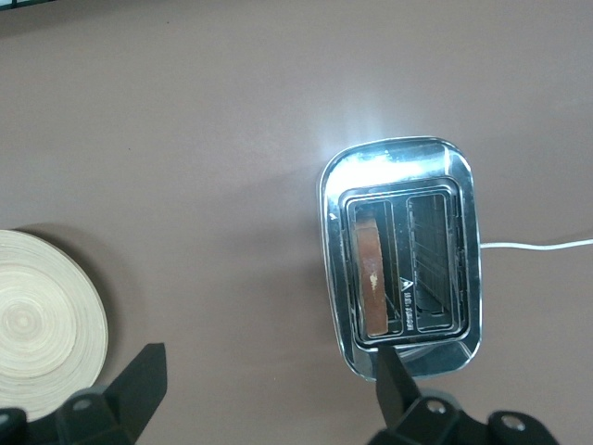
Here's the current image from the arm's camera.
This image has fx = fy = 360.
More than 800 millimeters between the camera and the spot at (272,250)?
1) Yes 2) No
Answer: 2
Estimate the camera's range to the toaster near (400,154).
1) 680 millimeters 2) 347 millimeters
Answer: 2
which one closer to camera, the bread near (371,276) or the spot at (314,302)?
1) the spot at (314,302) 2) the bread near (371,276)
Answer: 2
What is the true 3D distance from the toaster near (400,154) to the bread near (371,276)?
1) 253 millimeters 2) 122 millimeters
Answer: 2
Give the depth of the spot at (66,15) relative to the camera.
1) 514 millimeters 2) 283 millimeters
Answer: 1
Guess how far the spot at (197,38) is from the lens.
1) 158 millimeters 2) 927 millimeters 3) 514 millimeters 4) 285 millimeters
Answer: 3
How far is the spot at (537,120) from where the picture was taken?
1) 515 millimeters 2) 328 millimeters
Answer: 1
